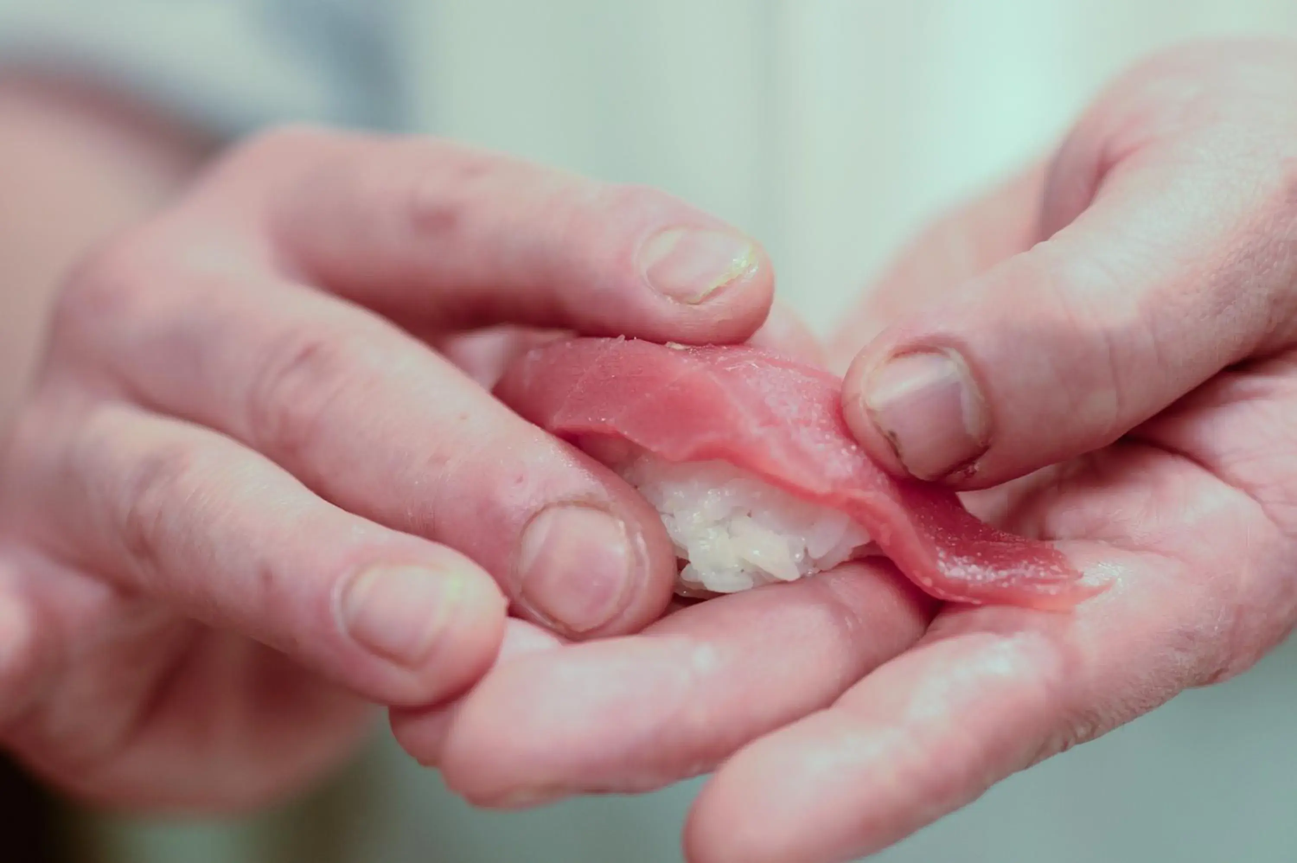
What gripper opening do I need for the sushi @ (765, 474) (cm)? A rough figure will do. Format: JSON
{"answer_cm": 3}
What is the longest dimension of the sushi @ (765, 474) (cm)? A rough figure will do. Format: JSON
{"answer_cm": 7}
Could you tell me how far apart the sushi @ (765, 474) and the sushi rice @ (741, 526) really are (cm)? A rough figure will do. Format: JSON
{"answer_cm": 1}
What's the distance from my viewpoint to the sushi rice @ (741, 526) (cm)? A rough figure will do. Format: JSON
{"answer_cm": 19}
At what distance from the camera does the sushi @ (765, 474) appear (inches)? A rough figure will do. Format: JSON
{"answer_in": 7}
